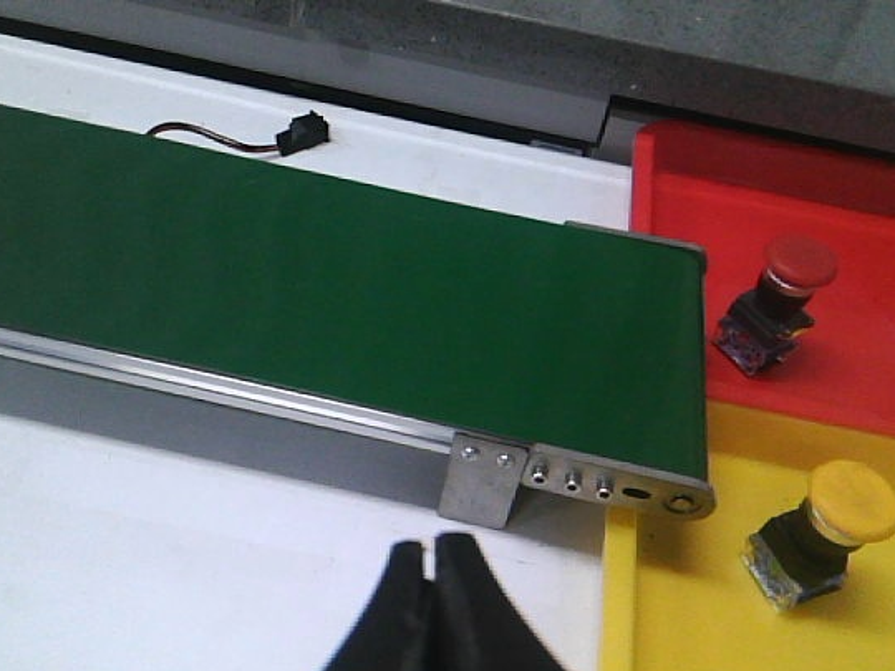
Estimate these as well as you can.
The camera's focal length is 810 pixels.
How far in the gripper's pointing direction does the yellow button lie beyond the fingertips?
19.8cm
For alignment with the yellow button, what lateral step should the arm take?
right: 17.5cm
